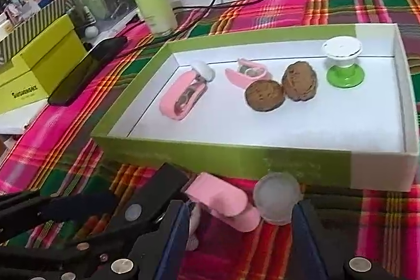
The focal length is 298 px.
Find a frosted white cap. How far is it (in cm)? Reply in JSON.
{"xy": [279, 196], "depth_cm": 16.2}
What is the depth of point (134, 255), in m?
0.083
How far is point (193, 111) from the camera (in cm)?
27.0
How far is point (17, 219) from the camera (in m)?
0.158
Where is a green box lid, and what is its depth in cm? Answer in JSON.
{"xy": [384, 158], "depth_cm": 14.1}
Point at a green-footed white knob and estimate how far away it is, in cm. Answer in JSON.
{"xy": [341, 61], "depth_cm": 21.9}
